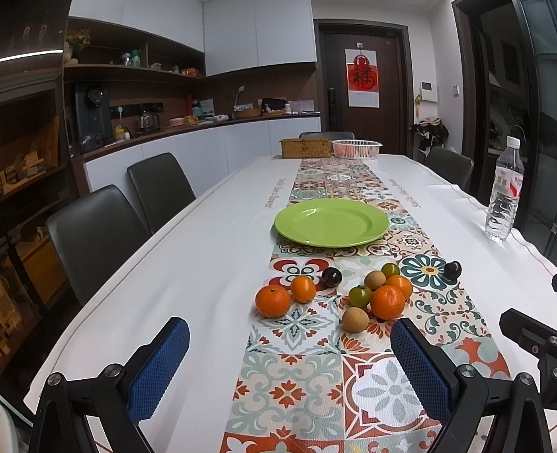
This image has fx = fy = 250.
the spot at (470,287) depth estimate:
0.27 m
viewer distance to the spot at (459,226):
0.43 m
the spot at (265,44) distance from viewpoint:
1.74 m
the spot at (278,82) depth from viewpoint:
2.13 m
